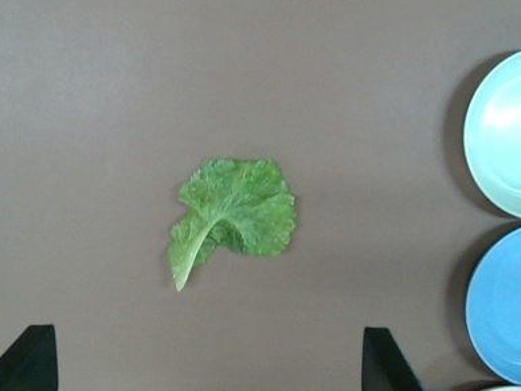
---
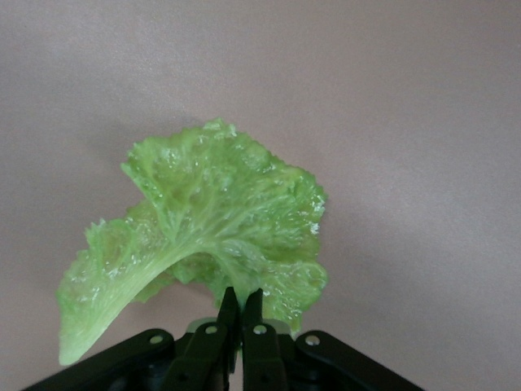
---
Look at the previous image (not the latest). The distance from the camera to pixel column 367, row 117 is 60 cm.
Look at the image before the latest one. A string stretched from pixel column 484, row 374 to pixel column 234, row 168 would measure 39 cm.
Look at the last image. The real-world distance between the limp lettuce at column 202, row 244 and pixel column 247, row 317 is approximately 4 cm.
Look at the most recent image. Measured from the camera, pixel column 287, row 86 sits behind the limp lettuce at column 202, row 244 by 5 cm.
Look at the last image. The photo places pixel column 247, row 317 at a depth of 13 cm.
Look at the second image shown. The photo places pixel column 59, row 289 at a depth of 15 cm.
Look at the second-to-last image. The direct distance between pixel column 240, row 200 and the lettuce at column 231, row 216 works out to 2 cm.
